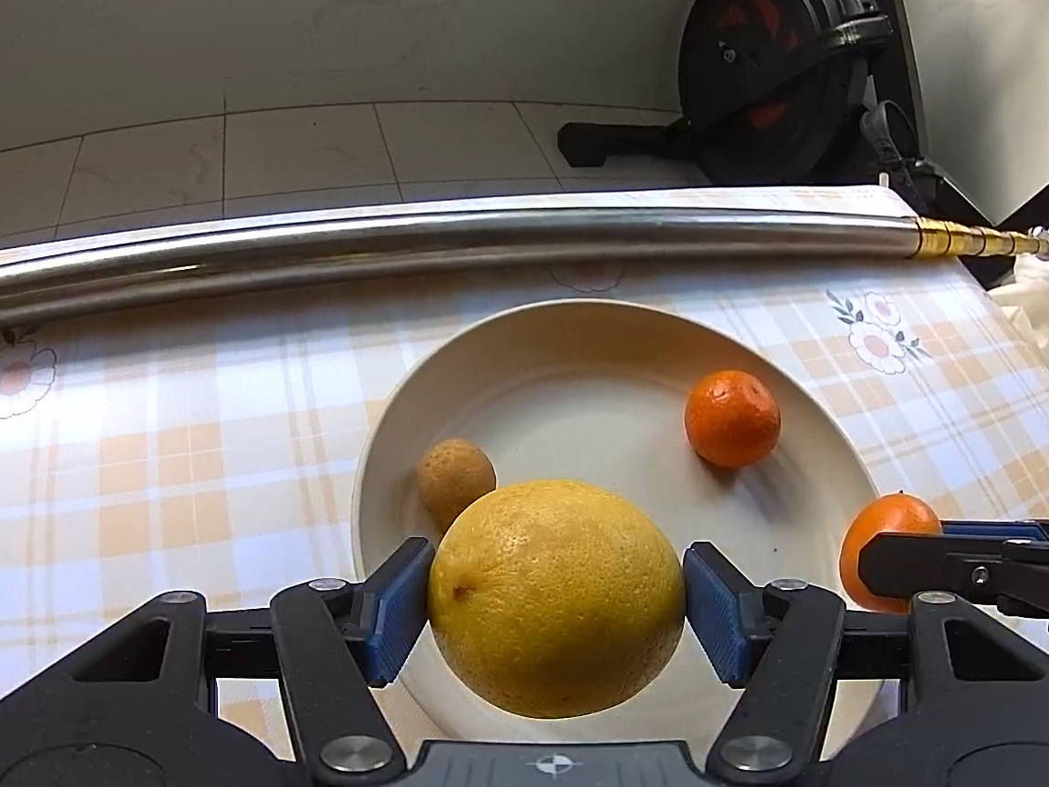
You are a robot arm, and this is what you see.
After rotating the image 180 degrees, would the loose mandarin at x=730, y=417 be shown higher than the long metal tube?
yes
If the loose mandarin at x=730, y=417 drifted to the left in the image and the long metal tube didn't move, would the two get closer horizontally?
yes
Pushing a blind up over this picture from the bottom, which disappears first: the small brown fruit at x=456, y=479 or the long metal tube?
the small brown fruit
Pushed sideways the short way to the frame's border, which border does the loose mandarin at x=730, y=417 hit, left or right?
right
